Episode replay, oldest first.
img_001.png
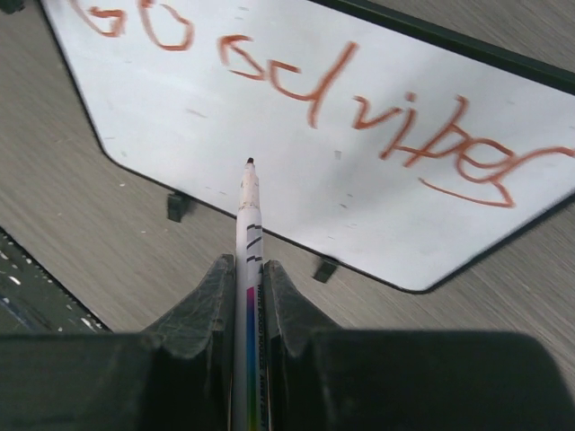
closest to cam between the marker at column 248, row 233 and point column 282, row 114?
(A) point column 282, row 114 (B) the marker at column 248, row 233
B
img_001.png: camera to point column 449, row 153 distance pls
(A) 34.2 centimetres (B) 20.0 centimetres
B
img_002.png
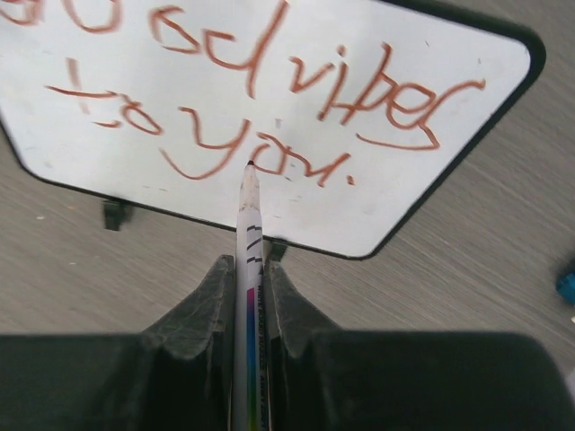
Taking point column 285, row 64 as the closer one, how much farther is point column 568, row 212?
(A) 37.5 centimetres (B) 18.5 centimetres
B
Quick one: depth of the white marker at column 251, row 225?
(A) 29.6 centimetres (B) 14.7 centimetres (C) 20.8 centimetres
B
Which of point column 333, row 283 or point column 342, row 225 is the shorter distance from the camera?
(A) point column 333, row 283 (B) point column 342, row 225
B
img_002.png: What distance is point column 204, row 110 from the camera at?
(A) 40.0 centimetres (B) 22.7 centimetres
B
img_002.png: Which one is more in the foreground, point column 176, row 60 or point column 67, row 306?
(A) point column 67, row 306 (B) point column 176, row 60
B
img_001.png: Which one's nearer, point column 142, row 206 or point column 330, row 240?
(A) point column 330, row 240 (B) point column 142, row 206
A
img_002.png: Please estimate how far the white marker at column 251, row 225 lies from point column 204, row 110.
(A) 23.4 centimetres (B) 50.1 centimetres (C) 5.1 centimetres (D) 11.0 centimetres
D
